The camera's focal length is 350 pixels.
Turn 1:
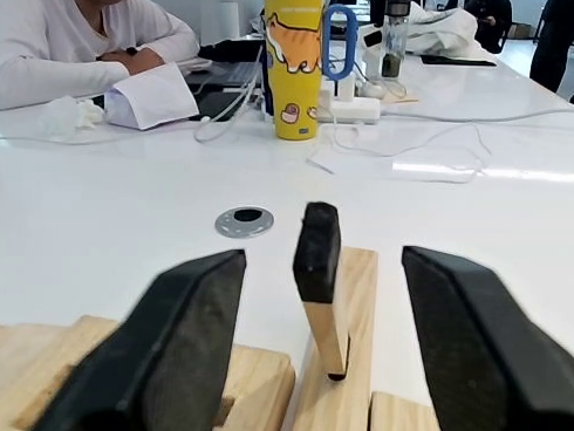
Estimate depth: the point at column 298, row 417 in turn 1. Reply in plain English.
16.0 cm, roughly.

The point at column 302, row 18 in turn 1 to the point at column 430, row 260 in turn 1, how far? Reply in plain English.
About 49.7 cm apart.

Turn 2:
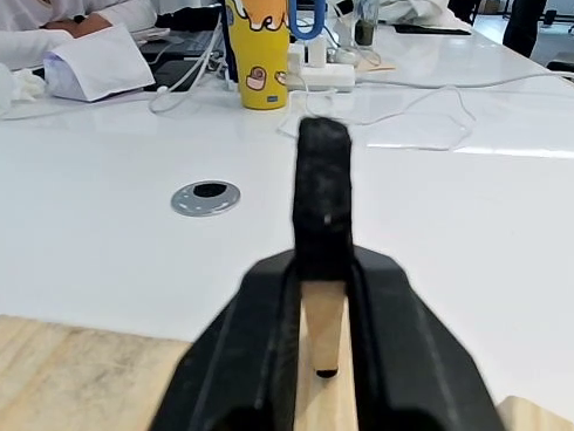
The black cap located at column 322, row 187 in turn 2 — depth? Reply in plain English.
Somewhere near 8.1 cm.

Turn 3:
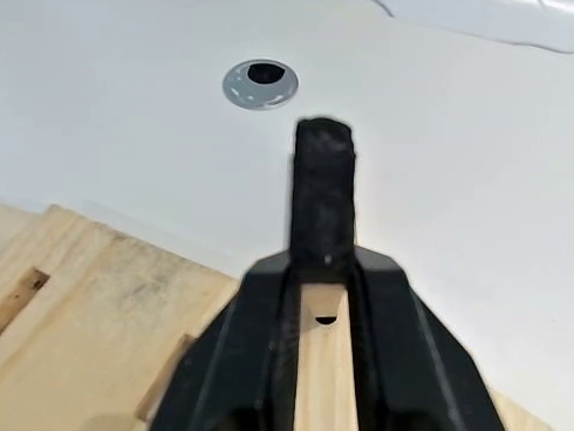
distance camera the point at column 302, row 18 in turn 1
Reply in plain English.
About 49.6 cm from the camera.

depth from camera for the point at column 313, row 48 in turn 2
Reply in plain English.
Looks like 62.3 cm.

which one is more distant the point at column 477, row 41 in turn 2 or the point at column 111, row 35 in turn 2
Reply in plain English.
My answer is the point at column 477, row 41 in turn 2.

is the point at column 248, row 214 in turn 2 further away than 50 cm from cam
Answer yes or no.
No

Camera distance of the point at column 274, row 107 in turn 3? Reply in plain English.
Somewhere near 26.5 cm.

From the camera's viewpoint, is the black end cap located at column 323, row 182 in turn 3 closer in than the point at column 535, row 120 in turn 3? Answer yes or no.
Yes

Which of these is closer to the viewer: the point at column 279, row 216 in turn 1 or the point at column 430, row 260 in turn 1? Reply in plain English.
It's the point at column 430, row 260 in turn 1.

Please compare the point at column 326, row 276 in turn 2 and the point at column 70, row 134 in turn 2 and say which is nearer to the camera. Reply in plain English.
The point at column 326, row 276 in turn 2 sits closer.

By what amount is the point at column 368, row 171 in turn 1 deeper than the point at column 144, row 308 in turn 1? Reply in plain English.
Looks like 39.7 cm.

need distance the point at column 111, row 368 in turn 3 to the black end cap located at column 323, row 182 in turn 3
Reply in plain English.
Just about 12.2 cm.

